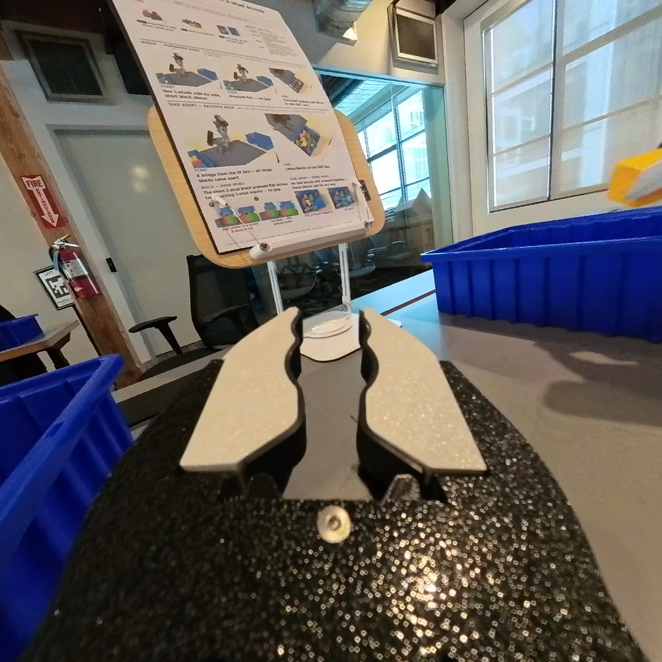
**Can you tell how far the grey table seen at [519, 376] is from the camera? Tell me briefly.**
0.265 meters or so.

**Give the range difference of the spot at pixel [521, 165] relative to the spot at pixel [495, 252]. Tell me briefly.**
3.135 meters farther.

**Looking at this photo, is the wooden board seen at [171, 150] or the spot at pixel [90, 397] farther from where the picture was taken? Tell me briefly.**
The wooden board seen at [171, 150] lies farther out.

**What's the distance from my viewpoint to the blue bin seen at [537, 283]? Tell me briefly.**
Roughly 0.334 meters.

**Which is closer: the spot at pixel [313, 123], the spot at pixel [282, 440]? Tell me briefly.**
The spot at pixel [282, 440].

**how far away is the spot at pixel [544, 377] from the camera in this shot
Tell me briefly.**
About 0.257 meters from the camera.

